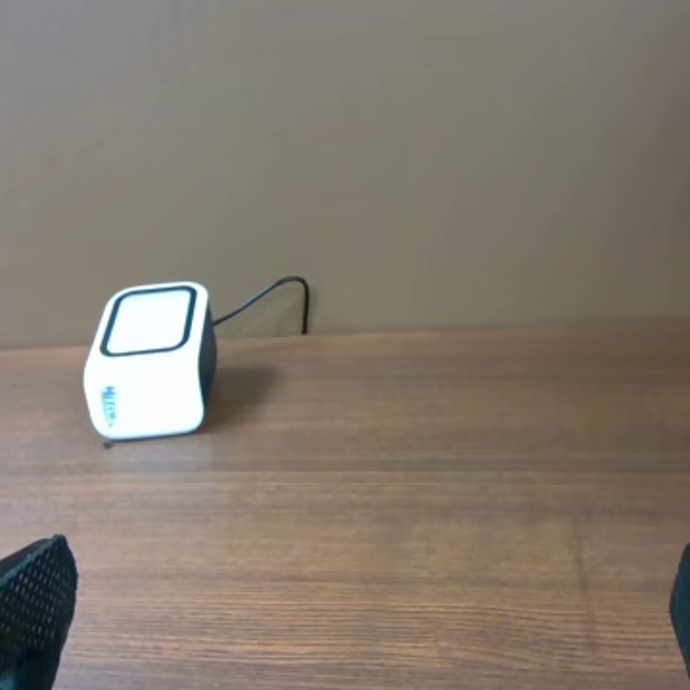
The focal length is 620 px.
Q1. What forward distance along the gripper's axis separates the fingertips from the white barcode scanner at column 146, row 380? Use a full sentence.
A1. For the fingertips to be even with the white barcode scanner at column 146, row 380, the arm must advance 0.342 meters.

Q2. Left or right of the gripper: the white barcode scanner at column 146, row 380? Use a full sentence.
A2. The lateral correction needed for the white barcode scanner at column 146, row 380 is to the left.

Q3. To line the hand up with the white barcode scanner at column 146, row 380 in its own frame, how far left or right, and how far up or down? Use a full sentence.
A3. To line the gripper up with the white barcode scanner at column 146, row 380 in its own frame, it should move 0.174 meters to the left and 0.150 meters down.

